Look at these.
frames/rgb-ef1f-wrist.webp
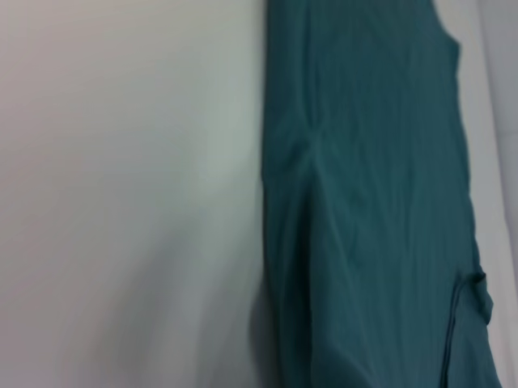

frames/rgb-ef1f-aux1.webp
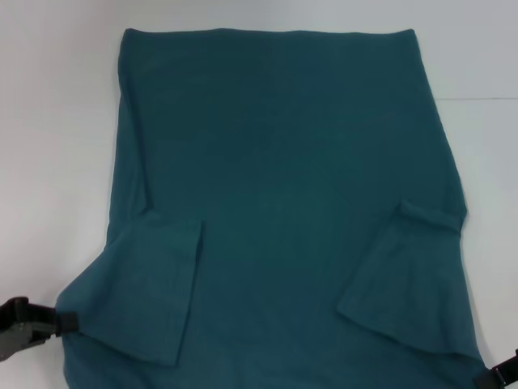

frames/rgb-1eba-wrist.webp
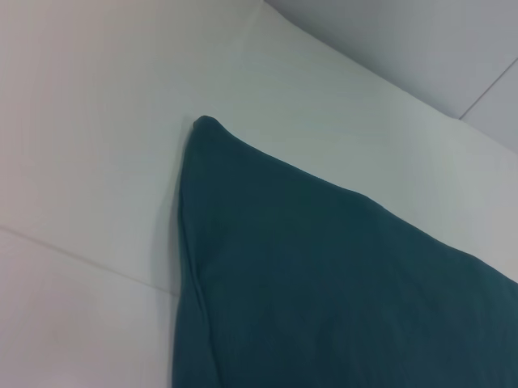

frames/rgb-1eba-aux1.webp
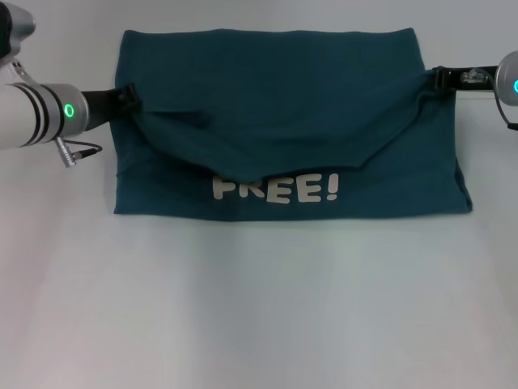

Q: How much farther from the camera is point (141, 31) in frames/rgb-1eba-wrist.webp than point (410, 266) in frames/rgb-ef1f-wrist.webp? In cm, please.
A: 8 cm.
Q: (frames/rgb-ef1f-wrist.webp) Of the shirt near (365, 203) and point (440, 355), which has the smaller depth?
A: The shirt near (365, 203).
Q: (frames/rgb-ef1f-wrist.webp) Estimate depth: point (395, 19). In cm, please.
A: 51 cm.
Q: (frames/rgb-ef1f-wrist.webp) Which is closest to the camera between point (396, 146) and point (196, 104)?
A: Point (196, 104).
